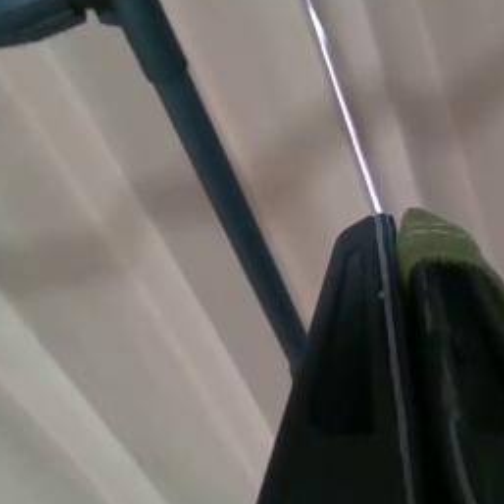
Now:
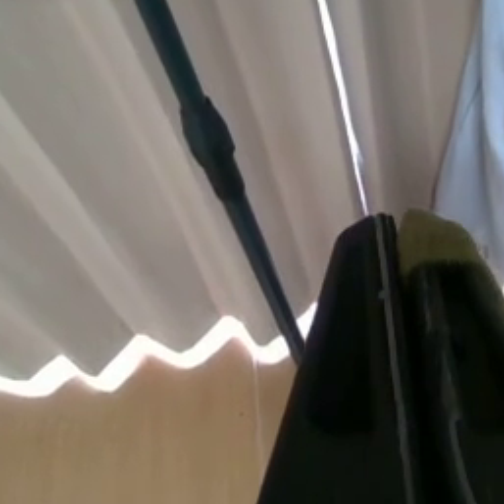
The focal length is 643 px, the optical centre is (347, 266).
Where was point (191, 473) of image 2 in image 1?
out of view
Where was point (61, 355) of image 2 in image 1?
out of view
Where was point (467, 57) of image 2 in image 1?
out of view
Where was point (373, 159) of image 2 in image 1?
hidden
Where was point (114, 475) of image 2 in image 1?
out of view
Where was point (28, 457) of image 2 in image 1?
out of view
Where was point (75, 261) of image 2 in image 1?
out of view
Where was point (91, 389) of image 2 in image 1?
out of view
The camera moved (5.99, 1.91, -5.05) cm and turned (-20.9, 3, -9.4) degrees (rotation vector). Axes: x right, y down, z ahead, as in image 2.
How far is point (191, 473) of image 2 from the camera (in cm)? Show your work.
In image 1: out of view, so can't triangulate
Estimated depth: about 117.1 cm
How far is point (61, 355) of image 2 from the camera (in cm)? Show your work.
In image 1: out of view, so can't triangulate
Estimated depth: about 120.1 cm
